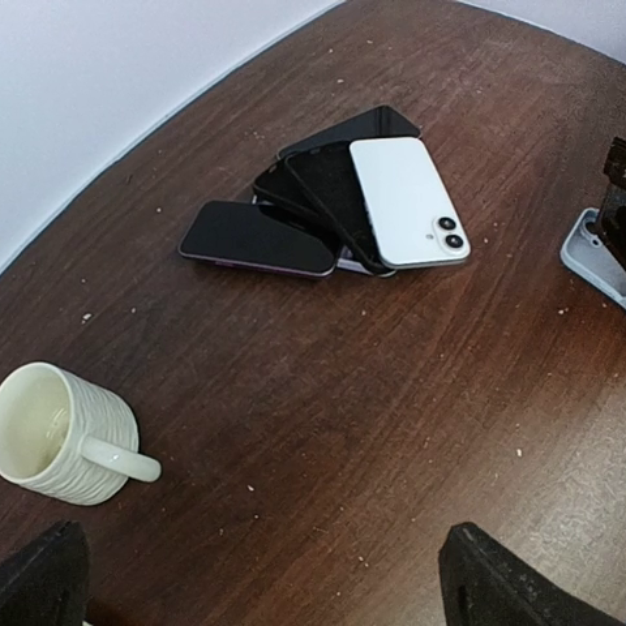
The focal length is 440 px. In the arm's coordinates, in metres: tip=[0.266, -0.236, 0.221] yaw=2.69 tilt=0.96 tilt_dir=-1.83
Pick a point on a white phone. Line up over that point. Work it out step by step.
White phone: at (415, 222)
Where the gripper would land: (344, 549)
Error right in the image ≈ 0.076 m
Error up in the image ≈ 0.224 m
Image right, in the arm's axes = (cos(yaw), sin(yaw)) = (cos(2.69), sin(2.69)) = (-0.900, 0.436)
Image up, in the arm's axes = (-sin(yaw), cos(yaw)) = (-0.436, -0.900)
Move = error right × image right + error up × image up = 0.076 × (-0.900, 0.436) + 0.224 × (-0.436, -0.900) = (-0.166, -0.168) m
New position = tip + move = (0.266, -0.236) + (-0.166, -0.168) = (0.100, -0.404) m
Length of the move = √((-0.166)² + (-0.168)²) = 0.236 m
Lined up already (within 0.02 m)? 0.236 ≥ 0.02, so no
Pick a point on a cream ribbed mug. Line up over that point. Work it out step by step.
Cream ribbed mug: at (85, 453)
Where the gripper would land: (344, 549)
Error right in the image ≈ -0.159 m
Error up in the image ≈ 0.057 m
Image right, in the arm's axes = (cos(yaw), sin(yaw)) = (cos(2.69), sin(2.69)) = (-0.900, 0.436)
Image up, in the arm's axes = (-sin(yaw), cos(yaw)) = (-0.436, -0.900)
Move = error right × image right + error up × image up = -0.159 × (-0.900, 0.436) + 0.057 × (-0.436, -0.900) = (0.118, -0.121) m
New position = tip + move = (0.266, -0.236) + (0.118, -0.121) = (0.384, -0.357) m
Length of the move = √(0.118² + (-0.121)²) = 0.169 m
Lined up already (within 0.02 m)? 0.169 ≥ 0.02, so no
